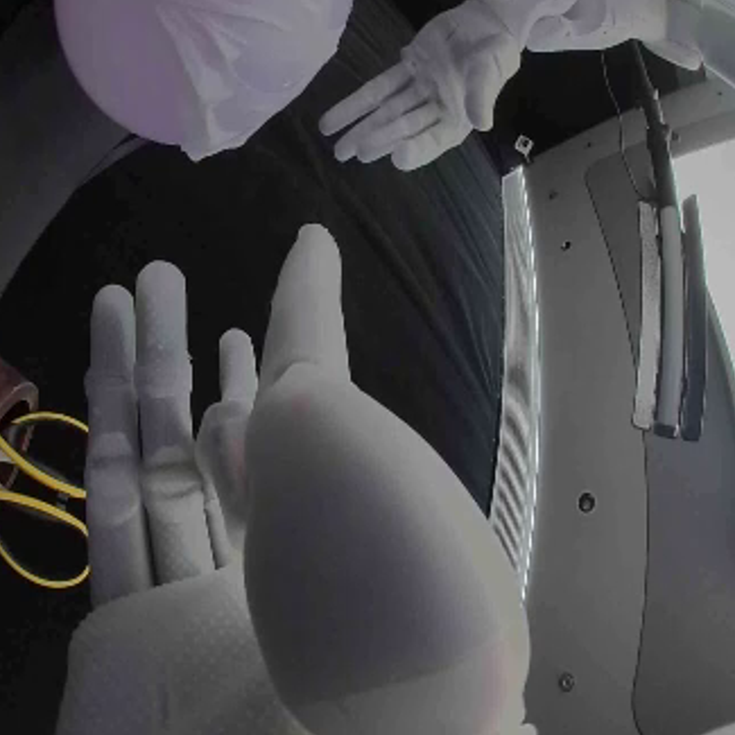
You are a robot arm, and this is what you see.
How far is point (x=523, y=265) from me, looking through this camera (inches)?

~79.8 inches.

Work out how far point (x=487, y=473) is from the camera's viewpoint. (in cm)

~148.8 centimetres.

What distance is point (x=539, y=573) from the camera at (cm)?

~118.3 centimetres.

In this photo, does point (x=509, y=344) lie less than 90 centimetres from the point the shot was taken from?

Nope.

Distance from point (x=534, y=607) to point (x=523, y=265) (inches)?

~68.0 inches.

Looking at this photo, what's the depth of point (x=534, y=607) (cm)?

~111.8 centimetres.

